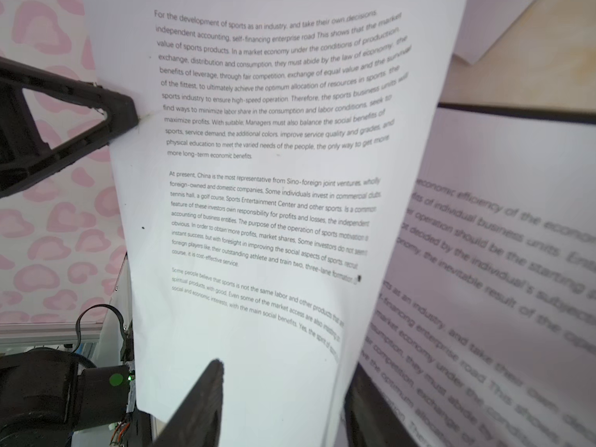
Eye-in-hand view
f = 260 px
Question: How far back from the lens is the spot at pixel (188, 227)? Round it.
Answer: Roughly 17 cm.

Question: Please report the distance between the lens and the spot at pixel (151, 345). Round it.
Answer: Estimated at 20 cm.

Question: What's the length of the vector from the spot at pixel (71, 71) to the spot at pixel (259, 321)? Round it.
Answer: Best guess: 48 cm.

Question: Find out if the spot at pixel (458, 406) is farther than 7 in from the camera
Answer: no

